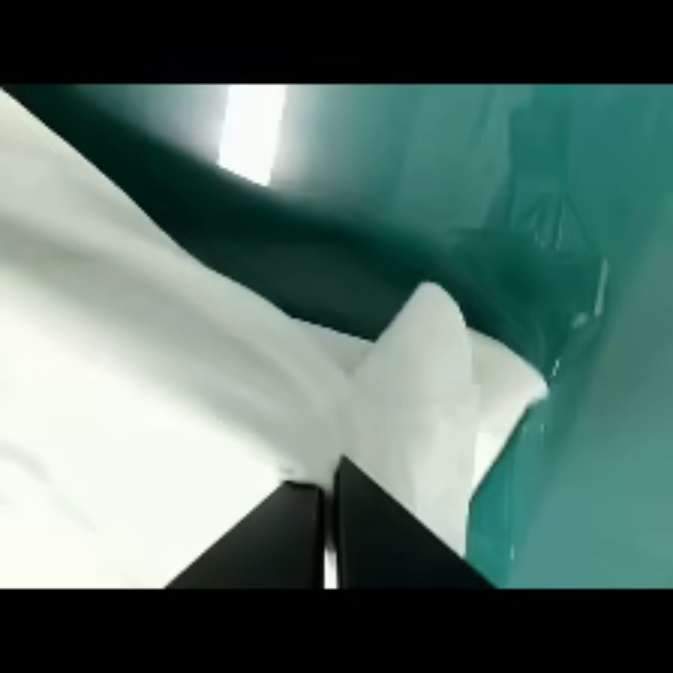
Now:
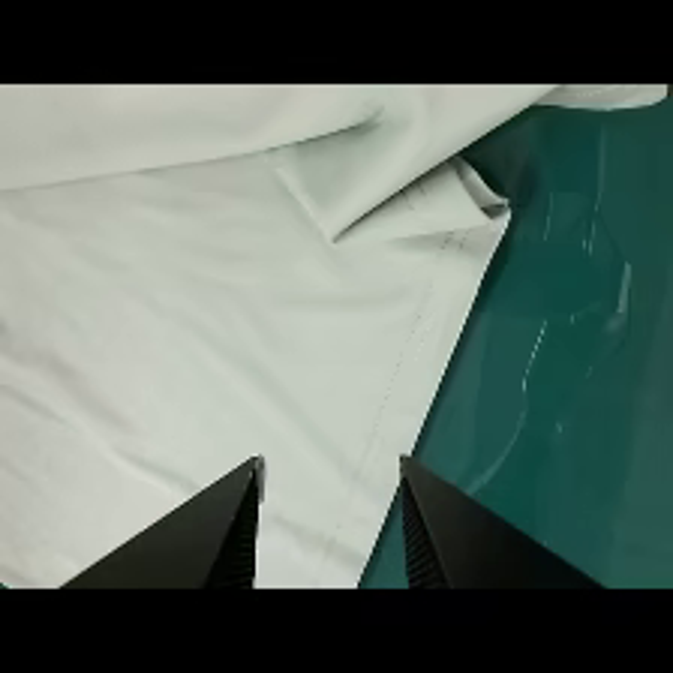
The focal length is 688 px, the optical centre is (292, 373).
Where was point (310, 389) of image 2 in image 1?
hidden
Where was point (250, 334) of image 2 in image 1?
hidden
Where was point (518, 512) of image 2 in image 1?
out of view
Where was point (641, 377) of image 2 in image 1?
out of view
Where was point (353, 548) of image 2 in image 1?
out of view
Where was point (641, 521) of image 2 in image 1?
out of view
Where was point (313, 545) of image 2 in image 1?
out of view
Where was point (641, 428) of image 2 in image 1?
out of view
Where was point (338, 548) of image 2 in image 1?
out of view
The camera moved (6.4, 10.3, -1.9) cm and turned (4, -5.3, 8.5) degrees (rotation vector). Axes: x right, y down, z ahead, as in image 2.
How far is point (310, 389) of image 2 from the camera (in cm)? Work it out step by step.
Same point in image 1: hidden, so can't triangulate
Depth by eye ~ 34.6 cm
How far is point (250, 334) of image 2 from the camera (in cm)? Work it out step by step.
Same point in image 1: hidden, so can't triangulate
Depth by eye ~ 34.8 cm
